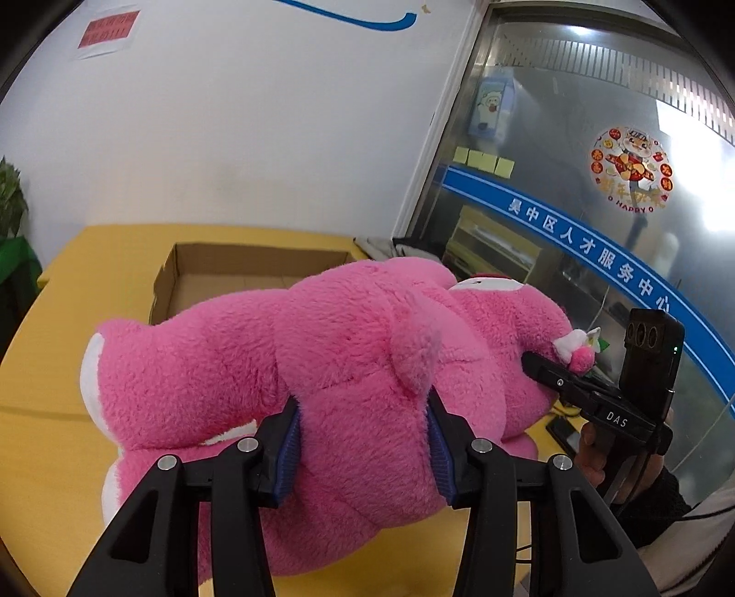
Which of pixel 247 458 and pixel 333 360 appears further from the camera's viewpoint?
pixel 333 360

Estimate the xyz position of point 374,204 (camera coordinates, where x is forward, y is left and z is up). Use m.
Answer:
(1.150, -0.037, 0.480)

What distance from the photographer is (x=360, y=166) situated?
1.019 meters

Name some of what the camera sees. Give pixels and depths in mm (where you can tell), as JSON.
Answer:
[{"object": "yellow table", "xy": [60, 358]}, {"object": "open cardboard box", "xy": [193, 275], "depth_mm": 568}]

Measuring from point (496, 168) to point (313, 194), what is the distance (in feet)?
2.380

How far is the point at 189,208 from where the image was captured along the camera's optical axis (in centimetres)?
82.9

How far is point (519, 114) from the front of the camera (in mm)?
764

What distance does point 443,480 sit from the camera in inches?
2.77

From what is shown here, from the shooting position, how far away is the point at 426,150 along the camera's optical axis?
1063mm

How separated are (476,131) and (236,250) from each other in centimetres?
106.2

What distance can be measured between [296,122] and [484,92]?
0.815m

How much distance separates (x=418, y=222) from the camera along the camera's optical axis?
1263 mm

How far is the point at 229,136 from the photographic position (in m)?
0.743

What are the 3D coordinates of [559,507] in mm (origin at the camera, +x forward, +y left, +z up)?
(45, -47, -47)

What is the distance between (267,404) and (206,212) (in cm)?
101.7

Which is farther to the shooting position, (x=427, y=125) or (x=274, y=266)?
(x=427, y=125)

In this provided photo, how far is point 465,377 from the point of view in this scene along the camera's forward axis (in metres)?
0.122
